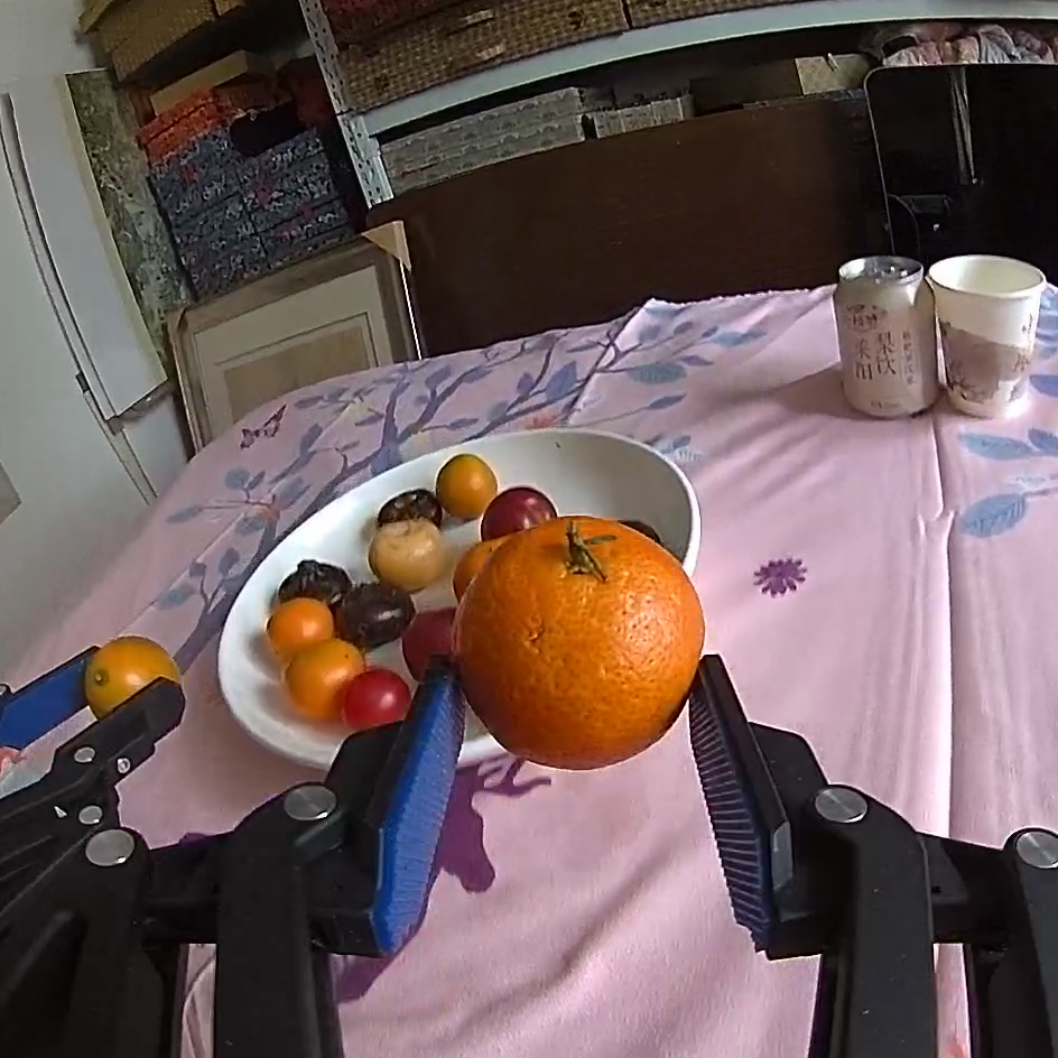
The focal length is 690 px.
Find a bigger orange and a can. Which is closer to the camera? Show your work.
Bigger orange: pixel (583, 623), depth ≈ 10.6 cm
Can: pixel (882, 299), depth ≈ 36.1 cm
Depths: 10.6 < 36.1
Closer: bigger orange
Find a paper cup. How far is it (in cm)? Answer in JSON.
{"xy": [987, 299], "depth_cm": 31.9}
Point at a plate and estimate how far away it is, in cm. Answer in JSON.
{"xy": [608, 476], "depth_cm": 39.3}
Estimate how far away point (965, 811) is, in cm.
18.8
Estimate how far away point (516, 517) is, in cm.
34.6
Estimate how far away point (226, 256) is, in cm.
140.1
